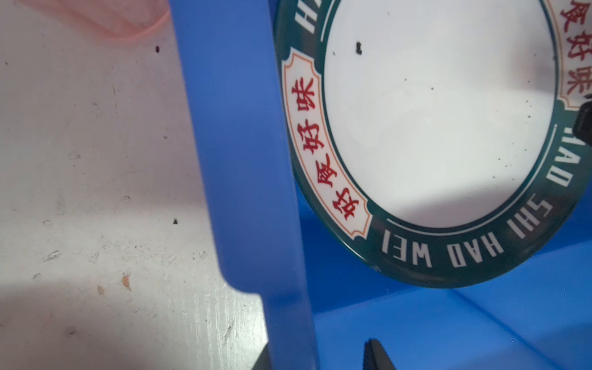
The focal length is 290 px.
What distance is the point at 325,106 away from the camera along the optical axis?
143mm

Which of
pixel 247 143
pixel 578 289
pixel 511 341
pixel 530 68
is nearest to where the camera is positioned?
pixel 247 143

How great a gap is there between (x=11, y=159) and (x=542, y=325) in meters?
0.257

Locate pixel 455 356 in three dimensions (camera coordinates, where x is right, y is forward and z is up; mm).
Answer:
(70, 119, -70)

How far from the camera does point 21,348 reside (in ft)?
0.508

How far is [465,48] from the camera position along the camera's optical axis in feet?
0.511

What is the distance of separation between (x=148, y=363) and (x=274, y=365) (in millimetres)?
129

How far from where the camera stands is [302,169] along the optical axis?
0.426 ft

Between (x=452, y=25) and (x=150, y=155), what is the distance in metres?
0.172

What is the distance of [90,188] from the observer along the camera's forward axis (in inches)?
5.99

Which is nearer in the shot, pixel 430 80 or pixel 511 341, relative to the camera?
pixel 511 341

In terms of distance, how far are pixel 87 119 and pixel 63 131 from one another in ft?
0.038

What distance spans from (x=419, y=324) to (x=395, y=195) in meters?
0.064

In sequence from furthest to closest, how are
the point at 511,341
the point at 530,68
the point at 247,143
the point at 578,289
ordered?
the point at 530,68, the point at 578,289, the point at 511,341, the point at 247,143

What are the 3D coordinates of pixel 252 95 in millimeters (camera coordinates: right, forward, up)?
(-9, 63, 18)

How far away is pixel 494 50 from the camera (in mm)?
159

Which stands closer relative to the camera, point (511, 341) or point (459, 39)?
point (511, 341)

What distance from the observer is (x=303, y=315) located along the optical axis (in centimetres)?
7.0

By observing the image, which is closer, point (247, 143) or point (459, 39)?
point (247, 143)

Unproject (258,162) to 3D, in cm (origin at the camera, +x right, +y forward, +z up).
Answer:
(-0.8, 6.5, 0.5)

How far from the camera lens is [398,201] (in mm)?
155

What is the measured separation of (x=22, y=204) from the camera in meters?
0.149

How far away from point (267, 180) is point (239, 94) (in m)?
0.018
